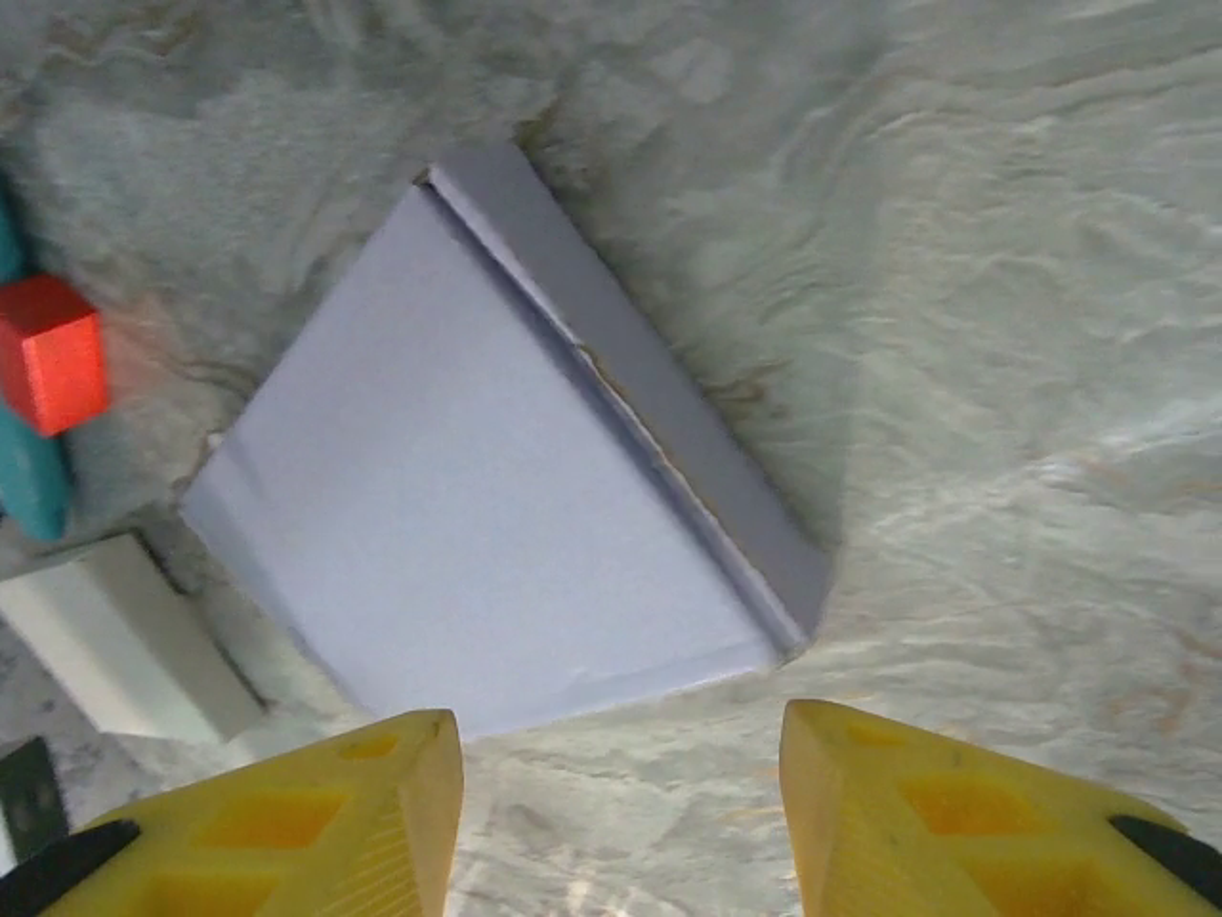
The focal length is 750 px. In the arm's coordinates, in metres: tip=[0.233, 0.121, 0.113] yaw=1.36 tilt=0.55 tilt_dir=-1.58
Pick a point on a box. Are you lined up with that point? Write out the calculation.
Box: pixel (497, 497)
Going straight down, the gripper lands at: (850, 410)
Gap right in the picture ≈ -0.074 m
Gap up in the picture ≈ -0.026 m
Picture right, in the arm's axes = (cos(yaw), sin(yaw)) = (cos(1.36), sin(1.36)) = (0.209, 0.978)
Picture up, in the arm's axes = (-sin(yaw), cos(yaw)) = (-0.978, 0.209)
Move = gap right × picture right + gap up × picture up = -0.074 × (0.209, 0.978) + (-0.026) × (-0.978, 0.209) = (0.010, -0.078) m
Target = tip + move = (0.233, 0.121) + (0.010, -0.078) = (0.243, 0.043) m
Distance to move = √(0.010² + (-0.078)²) = 0.079 m
Lined up (within 0.02 m)? 0.079 ≥ 0.02, so no
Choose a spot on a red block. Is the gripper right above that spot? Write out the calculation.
Red block: pixel (48, 354)
Going straight down, the gripper lands at: (850, 410)
Gap right in the picture ≈ -0.309 m
Gap up in the picture ≈ -0.036 m, ignoring height (the point only appears above the landing spot because of the viewpoint)
Picture right, in the arm's axes = (cos(yaw), sin(yaw)) = (cos(1.36), sin(1.36)) = (0.209, 0.978)
Picture up, in the arm's axes = (-sin(yaw), cos(yaw)) = (-0.978, 0.209)
Move = gap right × picture right + gap up × picture up = -0.309 × (0.209, 0.978) + (-0.036) × (-0.978, 0.209) = (-0.029, -0.310) m
Target = tip + move = (0.233, 0.121) + (-0.029, -0.310) = (0.204, -0.189) m
Distance to move = √((-0.029)² + (-0.310)²) = 0.311 m
Lined up (within 0.02 m)? 0.311 ≥ 0.02, so no
